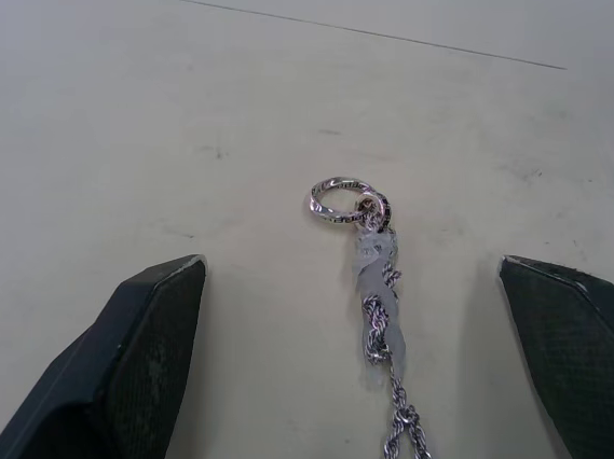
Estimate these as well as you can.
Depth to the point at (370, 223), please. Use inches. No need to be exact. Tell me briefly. 4 inches from the camera.
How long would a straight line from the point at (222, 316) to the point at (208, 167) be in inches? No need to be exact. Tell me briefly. Estimated: 2 inches.
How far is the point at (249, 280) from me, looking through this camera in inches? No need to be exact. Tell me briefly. It's about 4 inches away.
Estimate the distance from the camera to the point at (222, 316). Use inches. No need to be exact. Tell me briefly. The point at (222, 316) sits about 4 inches away.
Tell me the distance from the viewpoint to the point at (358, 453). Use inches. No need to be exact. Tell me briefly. 3 inches from the camera.
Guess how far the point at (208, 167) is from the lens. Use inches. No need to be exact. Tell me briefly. I'd say 5 inches.
